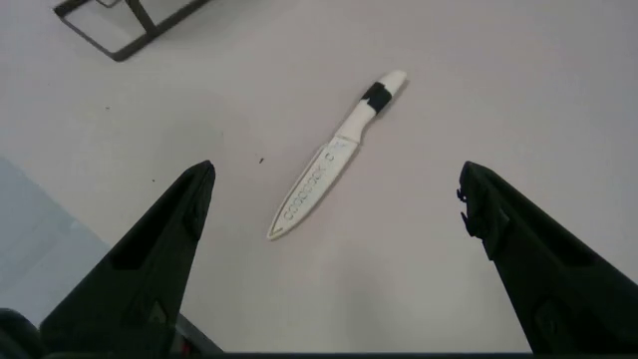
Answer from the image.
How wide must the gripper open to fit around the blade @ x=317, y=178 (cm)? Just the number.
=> 2.6
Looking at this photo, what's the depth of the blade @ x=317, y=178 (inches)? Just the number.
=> 10.8
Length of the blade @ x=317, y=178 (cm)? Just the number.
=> 10.5
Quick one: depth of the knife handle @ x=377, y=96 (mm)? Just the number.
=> 292
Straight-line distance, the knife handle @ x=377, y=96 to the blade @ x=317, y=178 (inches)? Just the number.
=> 3.7
